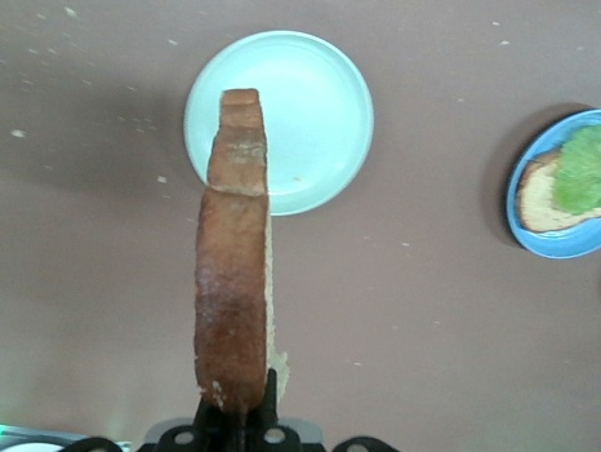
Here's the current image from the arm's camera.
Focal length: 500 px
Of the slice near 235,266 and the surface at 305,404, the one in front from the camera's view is the slice near 235,266.
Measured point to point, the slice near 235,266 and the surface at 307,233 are 49.7 cm apart.
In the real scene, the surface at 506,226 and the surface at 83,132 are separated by 53.5 cm, point to point.
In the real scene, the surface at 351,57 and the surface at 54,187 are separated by 35.0 cm, point to point.
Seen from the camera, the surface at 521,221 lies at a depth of 65.3 cm.
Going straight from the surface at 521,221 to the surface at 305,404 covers 39.2 cm.
